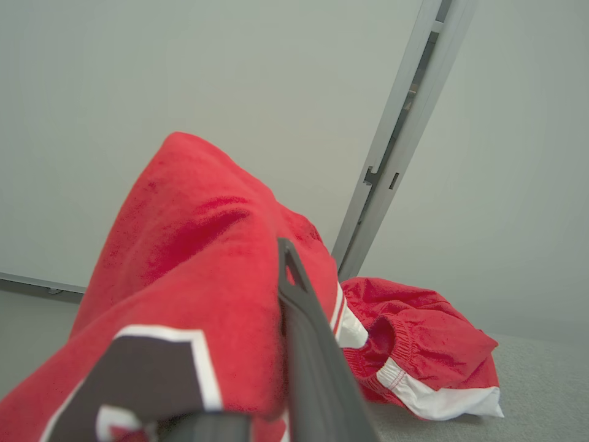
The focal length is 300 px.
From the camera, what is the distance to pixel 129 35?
0.46 metres

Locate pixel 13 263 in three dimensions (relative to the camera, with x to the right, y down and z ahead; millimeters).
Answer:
(-664, 100, 624)

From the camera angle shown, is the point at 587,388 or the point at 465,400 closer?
the point at 465,400

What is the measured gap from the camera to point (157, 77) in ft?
1.63

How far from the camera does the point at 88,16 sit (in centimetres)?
43.8

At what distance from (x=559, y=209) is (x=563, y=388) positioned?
45.4 cm

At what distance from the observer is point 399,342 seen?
0.922 feet

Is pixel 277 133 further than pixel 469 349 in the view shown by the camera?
Yes

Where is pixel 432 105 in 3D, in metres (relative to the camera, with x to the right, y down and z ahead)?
(0.252, -0.213, 0.578)

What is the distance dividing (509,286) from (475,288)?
0.09 m

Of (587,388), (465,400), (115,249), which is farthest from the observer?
(587,388)

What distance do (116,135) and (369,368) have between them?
1.833 feet

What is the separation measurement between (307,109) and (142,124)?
0.31 m

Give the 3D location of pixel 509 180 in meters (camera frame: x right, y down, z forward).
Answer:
(0.438, -0.082, 0.657)

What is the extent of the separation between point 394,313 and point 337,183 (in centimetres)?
34.0

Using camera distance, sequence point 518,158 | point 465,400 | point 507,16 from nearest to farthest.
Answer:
1. point 465,400
2. point 507,16
3. point 518,158

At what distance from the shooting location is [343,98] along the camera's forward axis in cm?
55.4

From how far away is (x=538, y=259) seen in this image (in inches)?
29.77

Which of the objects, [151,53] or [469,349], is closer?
[469,349]

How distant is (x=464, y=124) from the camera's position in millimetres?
597

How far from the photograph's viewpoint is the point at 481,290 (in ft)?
2.58

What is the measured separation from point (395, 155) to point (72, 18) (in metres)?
0.62

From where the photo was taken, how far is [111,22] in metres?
0.45
